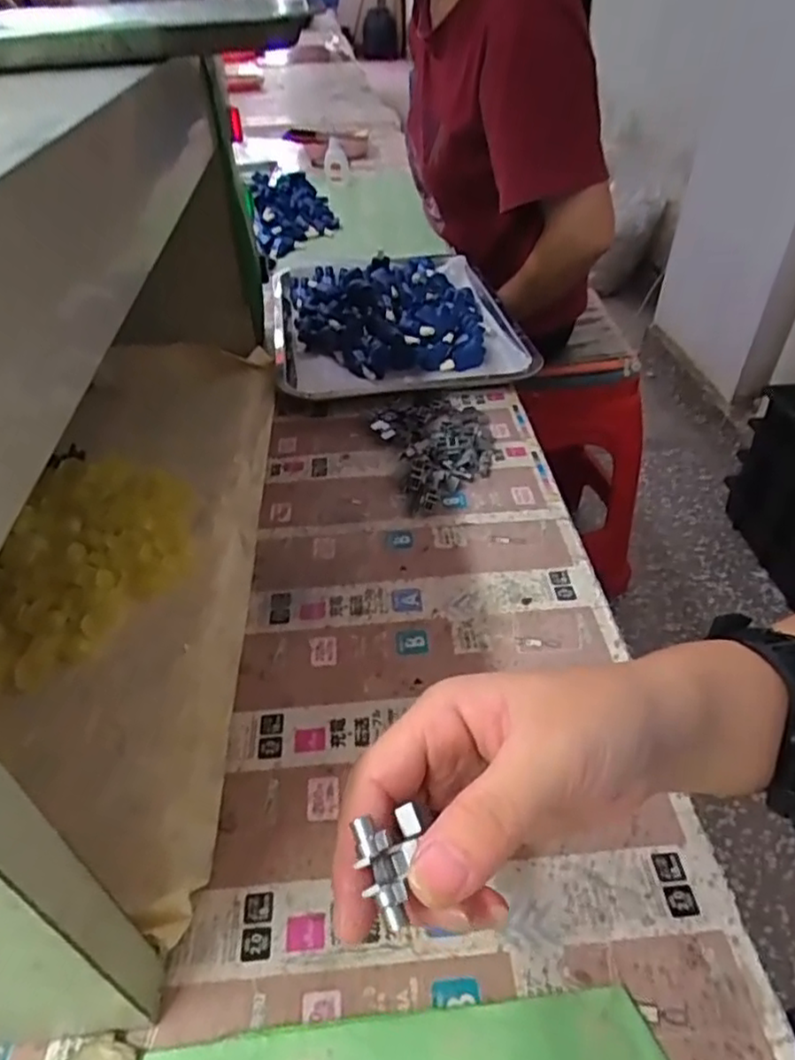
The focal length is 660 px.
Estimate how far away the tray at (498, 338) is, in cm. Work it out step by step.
Edges: (277, 374), (541, 357)
Real span ≈ 29.1 cm
Span in the image = √((541 - 277)² + (374 - 357)²) = 265 px
Distance = focal length × real span / span in the image = 660 × 29.1 / 265 = 72.5 cm
